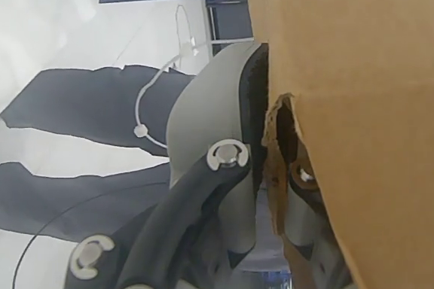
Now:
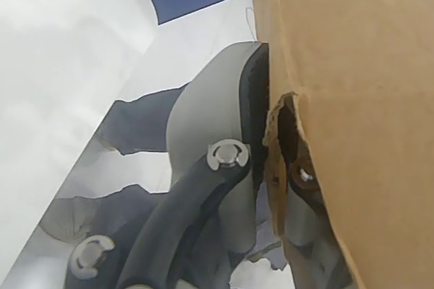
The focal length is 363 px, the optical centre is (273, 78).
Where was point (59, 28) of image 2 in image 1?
out of view
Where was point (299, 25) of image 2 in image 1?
moved
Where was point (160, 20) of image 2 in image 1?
out of view
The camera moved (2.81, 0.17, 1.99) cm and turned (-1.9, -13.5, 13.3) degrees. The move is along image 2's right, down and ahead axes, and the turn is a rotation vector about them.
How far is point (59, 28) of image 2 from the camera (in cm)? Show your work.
Match in image 1: out of view, so can't triangulate
Depth ≈ 36.0 cm
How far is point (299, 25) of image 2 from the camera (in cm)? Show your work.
Match in image 1: it moved, so can't triangulate
Depth ≈ 8.7 cm
